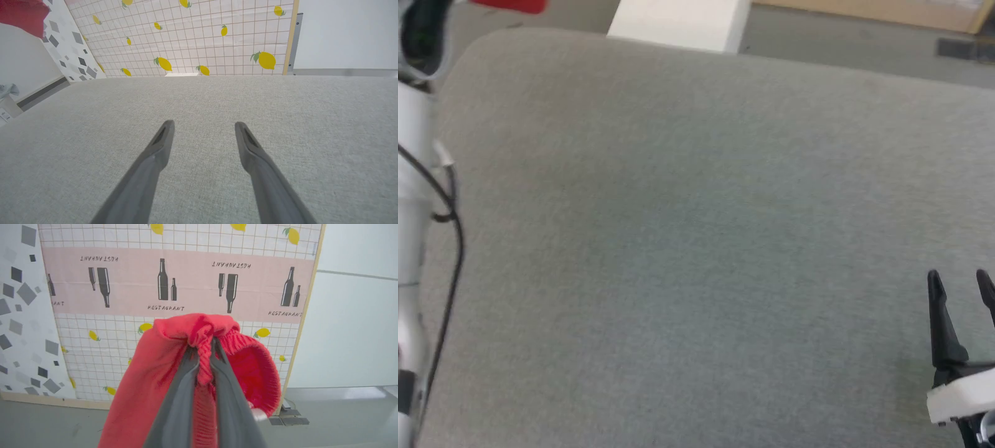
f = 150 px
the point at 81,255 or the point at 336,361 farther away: The point at 336,361.
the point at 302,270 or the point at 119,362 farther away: The point at 119,362.
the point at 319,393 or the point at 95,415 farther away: The point at 319,393.
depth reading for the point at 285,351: 809 millimeters.
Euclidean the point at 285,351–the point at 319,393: 649 millimeters.
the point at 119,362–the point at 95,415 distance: 396 millimeters.
